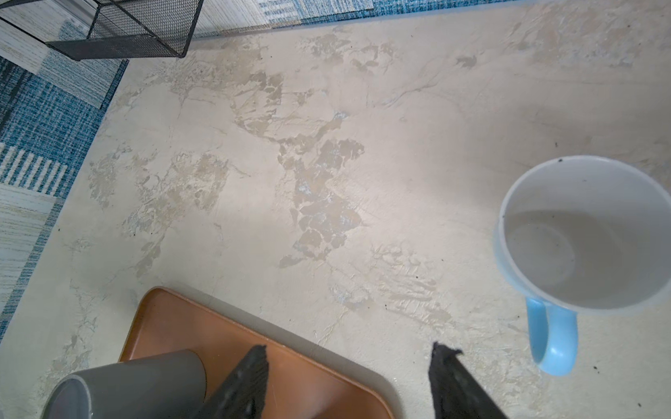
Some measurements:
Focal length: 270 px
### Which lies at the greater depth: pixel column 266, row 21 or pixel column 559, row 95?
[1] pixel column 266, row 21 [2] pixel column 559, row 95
1

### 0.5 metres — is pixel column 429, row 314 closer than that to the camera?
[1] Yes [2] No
1

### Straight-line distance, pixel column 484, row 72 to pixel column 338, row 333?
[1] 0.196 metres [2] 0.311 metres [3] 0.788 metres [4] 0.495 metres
2

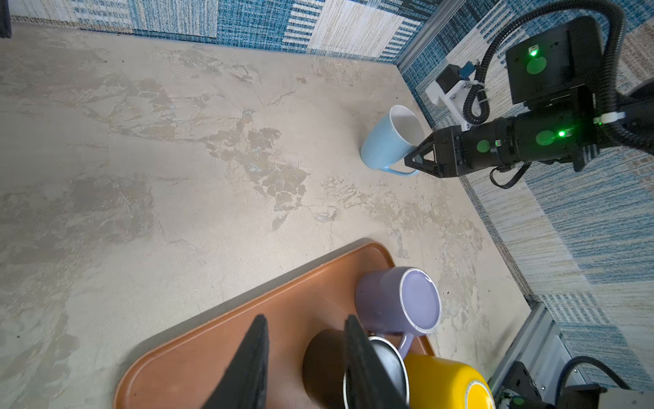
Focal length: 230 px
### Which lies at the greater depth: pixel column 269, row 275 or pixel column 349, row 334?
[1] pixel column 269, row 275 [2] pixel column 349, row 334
1

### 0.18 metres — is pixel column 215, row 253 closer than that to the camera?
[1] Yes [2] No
2

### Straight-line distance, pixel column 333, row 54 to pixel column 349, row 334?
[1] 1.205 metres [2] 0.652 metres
2

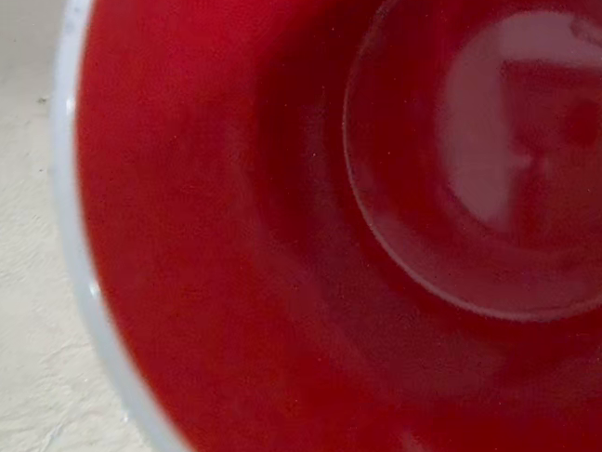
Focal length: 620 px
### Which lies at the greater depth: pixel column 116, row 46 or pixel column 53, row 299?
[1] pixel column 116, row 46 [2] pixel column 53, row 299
2

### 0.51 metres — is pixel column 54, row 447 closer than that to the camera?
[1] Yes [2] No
1

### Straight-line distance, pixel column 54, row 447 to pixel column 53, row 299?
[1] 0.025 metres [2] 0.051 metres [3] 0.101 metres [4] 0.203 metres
2

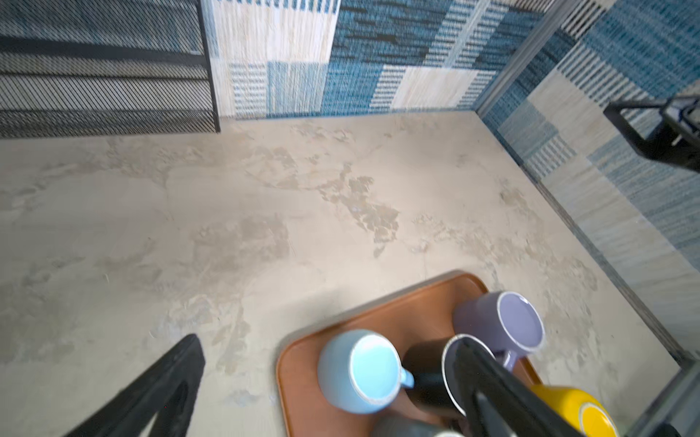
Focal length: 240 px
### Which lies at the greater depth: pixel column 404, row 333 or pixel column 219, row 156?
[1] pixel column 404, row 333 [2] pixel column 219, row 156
2

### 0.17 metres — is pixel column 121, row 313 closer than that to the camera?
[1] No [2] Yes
1

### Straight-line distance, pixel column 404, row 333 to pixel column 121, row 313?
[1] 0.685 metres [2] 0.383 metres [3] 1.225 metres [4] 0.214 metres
2

